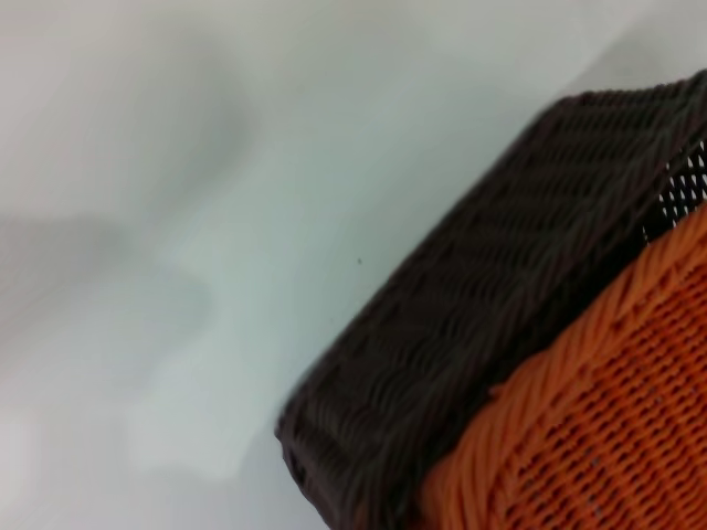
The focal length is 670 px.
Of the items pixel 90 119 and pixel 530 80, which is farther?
pixel 530 80

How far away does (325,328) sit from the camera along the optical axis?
296 mm

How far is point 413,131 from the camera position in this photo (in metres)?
0.300

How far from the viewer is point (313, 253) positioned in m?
0.287

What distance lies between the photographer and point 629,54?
14.41 inches

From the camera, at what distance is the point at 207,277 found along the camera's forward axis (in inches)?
10.47

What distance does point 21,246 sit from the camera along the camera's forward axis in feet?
0.755

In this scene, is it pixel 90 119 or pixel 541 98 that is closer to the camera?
pixel 90 119

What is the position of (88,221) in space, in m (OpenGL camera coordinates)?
(-0.097, 0.016, -0.239)

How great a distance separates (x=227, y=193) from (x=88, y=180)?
0.050m

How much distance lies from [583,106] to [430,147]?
0.073 metres

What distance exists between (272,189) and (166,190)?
0.139 ft

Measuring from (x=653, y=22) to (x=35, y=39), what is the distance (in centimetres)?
31.4

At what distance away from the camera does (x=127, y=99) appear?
0.236 metres

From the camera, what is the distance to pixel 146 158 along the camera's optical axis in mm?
244

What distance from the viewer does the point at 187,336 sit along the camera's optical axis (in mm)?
267

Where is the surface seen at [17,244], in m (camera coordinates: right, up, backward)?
(-0.117, 0.007, -0.229)

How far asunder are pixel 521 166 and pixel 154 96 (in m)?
0.160

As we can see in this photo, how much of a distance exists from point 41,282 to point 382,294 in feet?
0.450

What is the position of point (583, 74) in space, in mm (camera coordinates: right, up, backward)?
(116, 100, -350)
